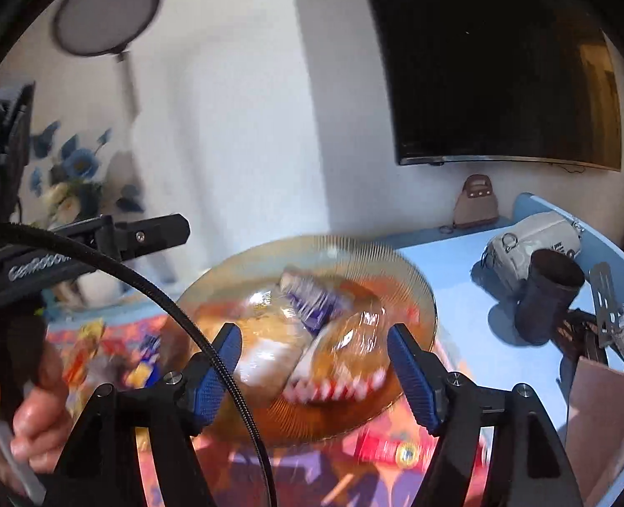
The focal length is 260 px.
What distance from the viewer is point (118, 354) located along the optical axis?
262mm

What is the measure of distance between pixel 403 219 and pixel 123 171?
540mm

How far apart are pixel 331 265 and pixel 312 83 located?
28.5 centimetres

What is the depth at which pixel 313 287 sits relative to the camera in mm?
268

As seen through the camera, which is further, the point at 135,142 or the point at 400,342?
the point at 135,142

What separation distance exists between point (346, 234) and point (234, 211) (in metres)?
0.207

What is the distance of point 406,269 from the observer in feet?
0.834

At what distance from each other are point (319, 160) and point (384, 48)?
8.36 inches

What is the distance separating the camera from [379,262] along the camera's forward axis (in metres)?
0.284

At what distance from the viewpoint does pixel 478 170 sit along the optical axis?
16.41 inches

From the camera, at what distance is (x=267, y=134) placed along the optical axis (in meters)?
0.375

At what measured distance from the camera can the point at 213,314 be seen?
0.857 feet

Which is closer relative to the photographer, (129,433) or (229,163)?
(129,433)

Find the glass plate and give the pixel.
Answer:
(413, 282)

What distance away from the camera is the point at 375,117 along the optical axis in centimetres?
37.3

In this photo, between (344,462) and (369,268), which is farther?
(369,268)

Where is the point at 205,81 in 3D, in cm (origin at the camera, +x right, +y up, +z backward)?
(-17.0, 27.8, -31.7)

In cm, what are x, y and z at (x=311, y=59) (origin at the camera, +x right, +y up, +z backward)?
(-0.1, 30.7, -31.9)
